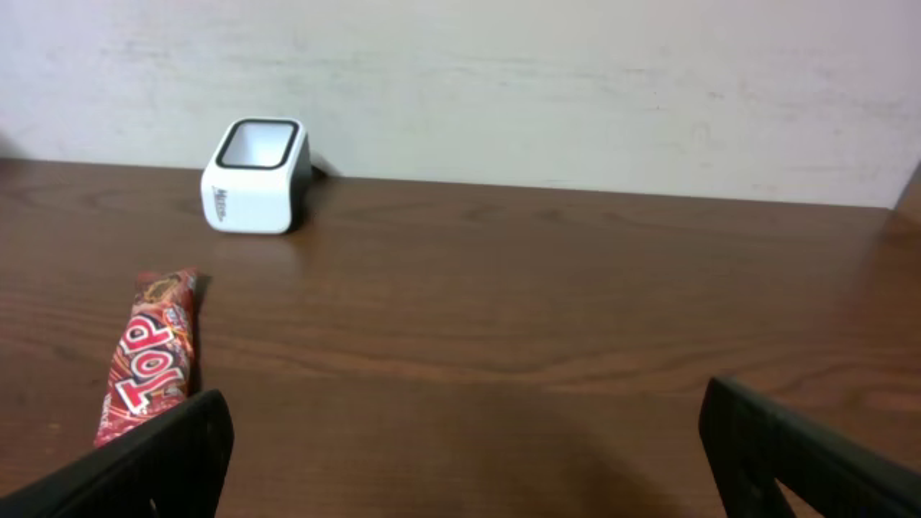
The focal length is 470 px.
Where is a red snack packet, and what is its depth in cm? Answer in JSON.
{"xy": [154, 354], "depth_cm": 30.3}
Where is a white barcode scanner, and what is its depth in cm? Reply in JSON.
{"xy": [261, 160], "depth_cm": 47.8}
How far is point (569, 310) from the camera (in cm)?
39.3
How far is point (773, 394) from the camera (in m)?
0.320
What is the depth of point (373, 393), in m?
0.307
